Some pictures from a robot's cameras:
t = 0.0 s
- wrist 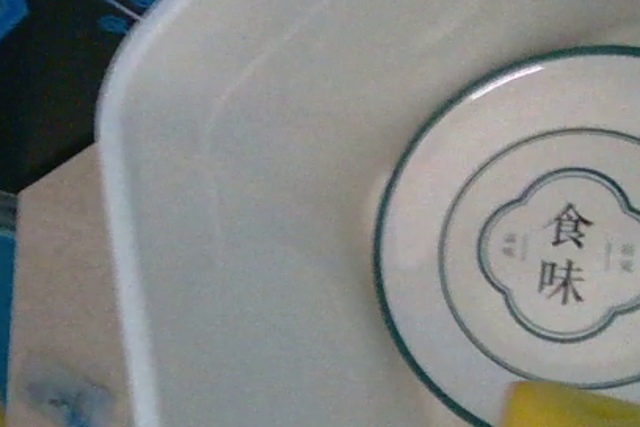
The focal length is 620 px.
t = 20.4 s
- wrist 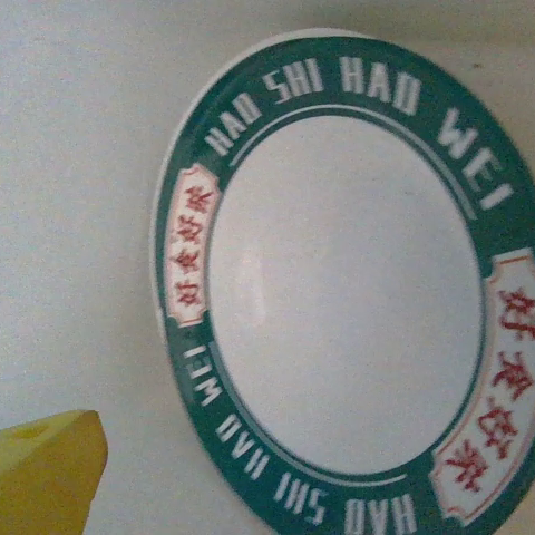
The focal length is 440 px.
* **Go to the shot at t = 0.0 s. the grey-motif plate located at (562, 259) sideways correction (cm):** right by 14
